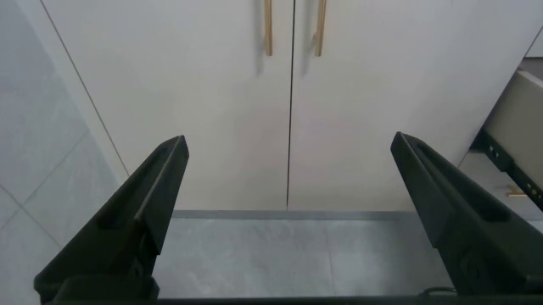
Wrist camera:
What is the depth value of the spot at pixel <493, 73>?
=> 498mm
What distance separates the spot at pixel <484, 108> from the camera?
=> 549mm
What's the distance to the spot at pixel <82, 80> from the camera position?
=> 528mm
